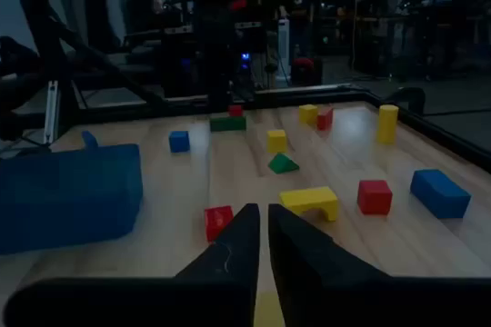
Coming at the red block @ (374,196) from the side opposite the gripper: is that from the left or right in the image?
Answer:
Right
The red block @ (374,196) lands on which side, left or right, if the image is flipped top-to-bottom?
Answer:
Right
